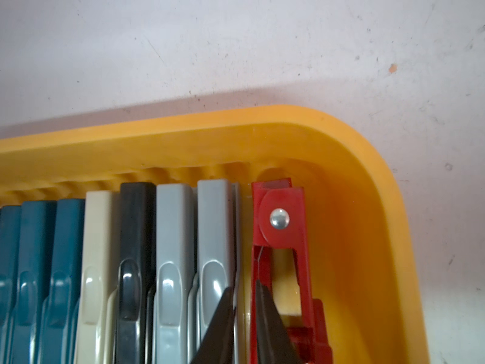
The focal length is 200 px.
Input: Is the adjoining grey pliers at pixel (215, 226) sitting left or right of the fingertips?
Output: Left
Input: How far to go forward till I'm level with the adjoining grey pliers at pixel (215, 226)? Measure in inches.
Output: 1.9 inches
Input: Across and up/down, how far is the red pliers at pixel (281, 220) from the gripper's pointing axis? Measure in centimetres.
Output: Right: 1.1 centimetres; up: 2.4 centimetres
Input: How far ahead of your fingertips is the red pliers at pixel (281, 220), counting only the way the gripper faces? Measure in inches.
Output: 0.9 inches
